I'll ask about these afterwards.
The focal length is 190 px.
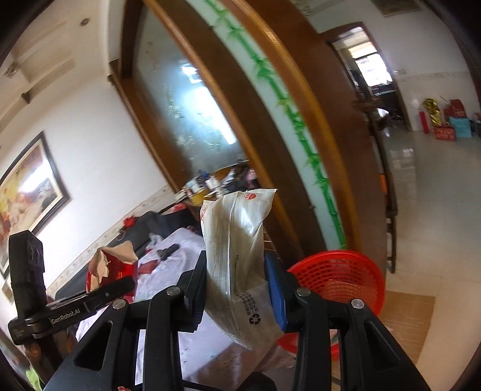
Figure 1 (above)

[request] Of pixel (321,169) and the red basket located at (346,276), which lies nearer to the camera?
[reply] The red basket located at (346,276).
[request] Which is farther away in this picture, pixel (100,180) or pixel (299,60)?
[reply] Pixel (100,180).
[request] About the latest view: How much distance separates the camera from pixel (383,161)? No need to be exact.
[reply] Approximately 22 inches.
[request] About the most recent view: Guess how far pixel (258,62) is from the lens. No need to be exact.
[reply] Approximately 17 inches.
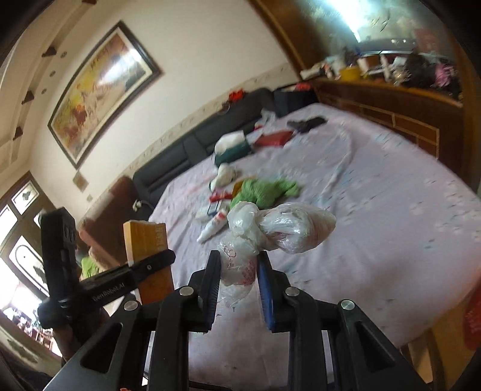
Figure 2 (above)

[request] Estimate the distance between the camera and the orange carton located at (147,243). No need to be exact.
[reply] Approximately 7 inches.
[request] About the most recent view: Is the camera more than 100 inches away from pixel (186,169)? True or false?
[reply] False.
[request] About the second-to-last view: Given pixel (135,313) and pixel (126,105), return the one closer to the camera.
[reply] Pixel (135,313).
